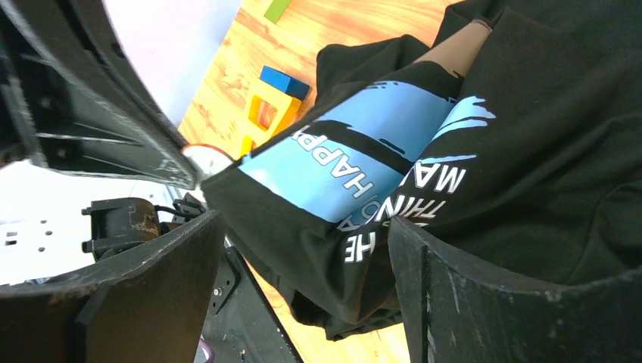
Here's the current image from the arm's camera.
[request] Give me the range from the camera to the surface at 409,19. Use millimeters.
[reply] Around 328 mm.
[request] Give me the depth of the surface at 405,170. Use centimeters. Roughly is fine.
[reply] Around 17 cm.
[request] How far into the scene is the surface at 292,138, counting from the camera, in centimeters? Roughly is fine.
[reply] Around 17 cm.
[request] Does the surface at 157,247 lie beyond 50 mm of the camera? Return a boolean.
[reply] True
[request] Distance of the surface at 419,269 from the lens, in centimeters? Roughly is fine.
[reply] Around 10 cm.
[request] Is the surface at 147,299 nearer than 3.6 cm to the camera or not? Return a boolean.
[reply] False
